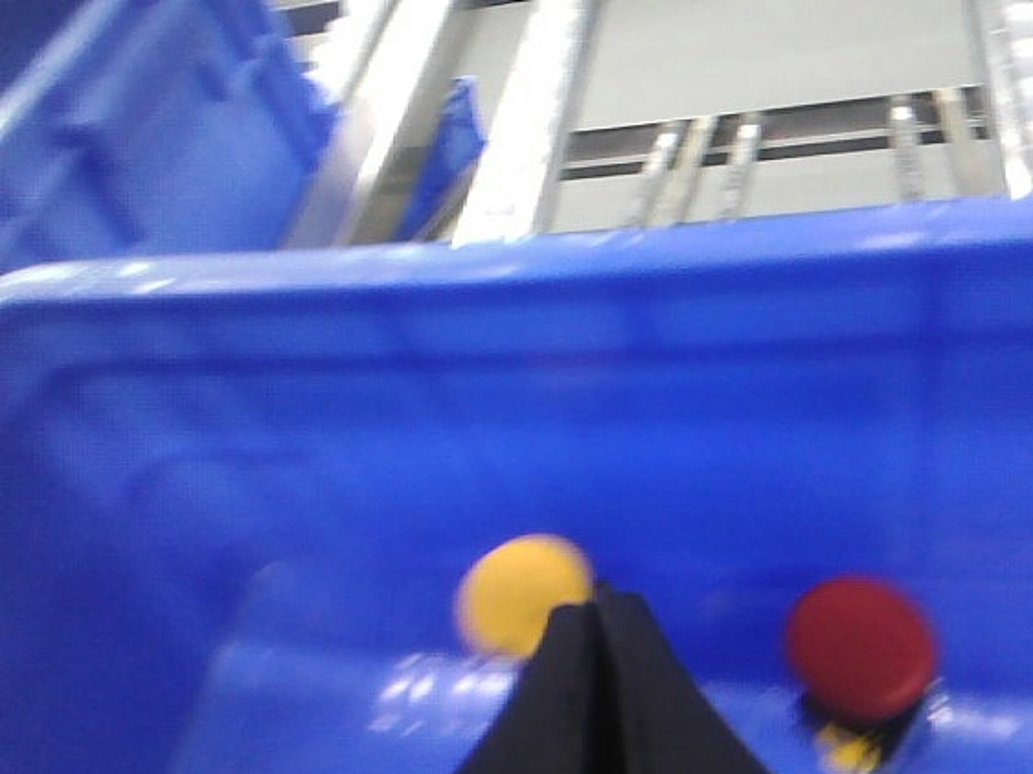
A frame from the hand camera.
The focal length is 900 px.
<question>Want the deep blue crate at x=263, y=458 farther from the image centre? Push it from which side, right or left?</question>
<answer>right</answer>
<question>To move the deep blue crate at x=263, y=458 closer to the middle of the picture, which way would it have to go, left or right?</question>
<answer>right</answer>
